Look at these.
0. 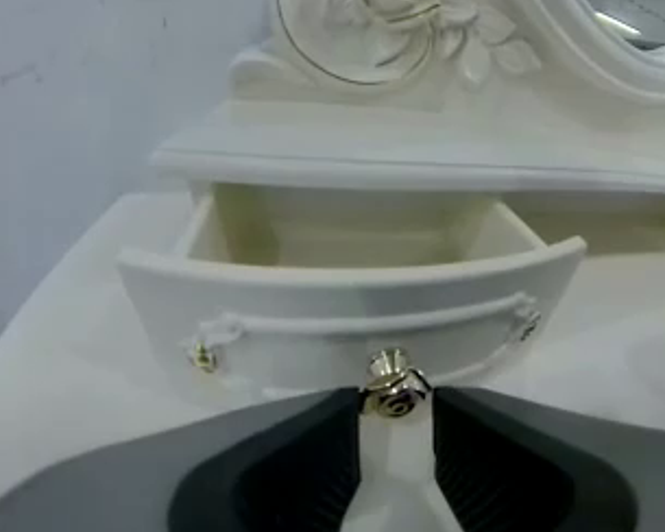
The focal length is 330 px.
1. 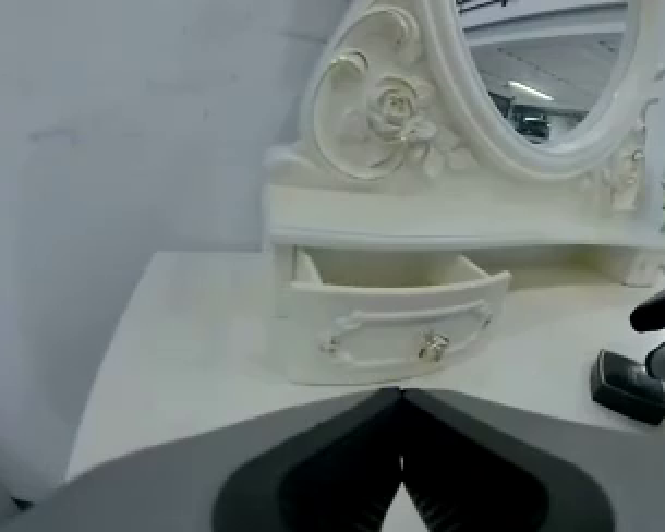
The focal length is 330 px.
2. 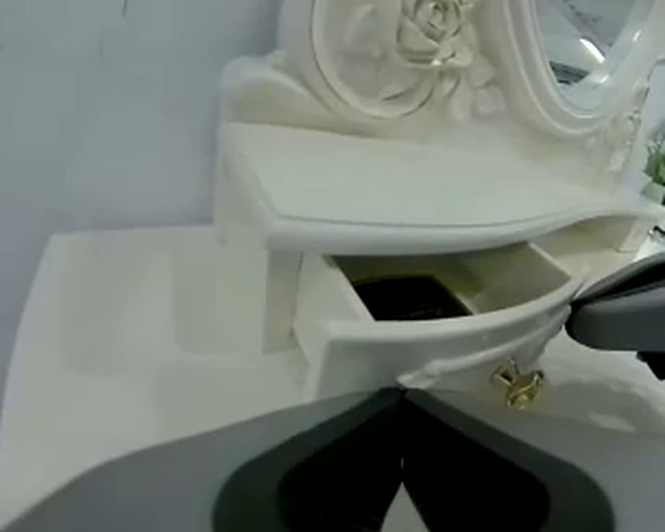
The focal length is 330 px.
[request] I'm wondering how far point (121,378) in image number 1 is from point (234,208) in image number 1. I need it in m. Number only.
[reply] 0.232
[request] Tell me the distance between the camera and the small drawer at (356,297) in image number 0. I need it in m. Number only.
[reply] 0.100
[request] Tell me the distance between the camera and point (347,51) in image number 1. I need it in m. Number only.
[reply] 0.291
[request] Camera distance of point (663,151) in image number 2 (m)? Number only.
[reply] 0.445
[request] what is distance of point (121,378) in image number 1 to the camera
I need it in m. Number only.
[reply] 0.210
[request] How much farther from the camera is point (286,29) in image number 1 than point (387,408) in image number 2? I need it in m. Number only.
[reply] 0.223
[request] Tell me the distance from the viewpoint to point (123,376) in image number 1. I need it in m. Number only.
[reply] 0.212
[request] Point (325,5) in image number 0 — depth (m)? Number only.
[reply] 0.192
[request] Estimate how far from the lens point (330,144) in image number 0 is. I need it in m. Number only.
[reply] 0.144
